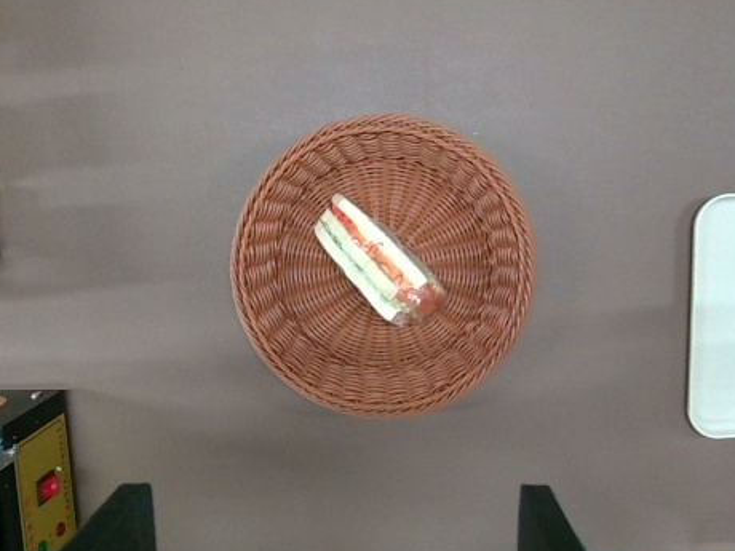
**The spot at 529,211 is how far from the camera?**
617 mm

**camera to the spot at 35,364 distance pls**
642 mm

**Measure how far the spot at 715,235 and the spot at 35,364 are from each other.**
702 mm

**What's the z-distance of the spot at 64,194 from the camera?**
619 mm

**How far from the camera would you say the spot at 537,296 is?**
625 mm

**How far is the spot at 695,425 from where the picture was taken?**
633 mm

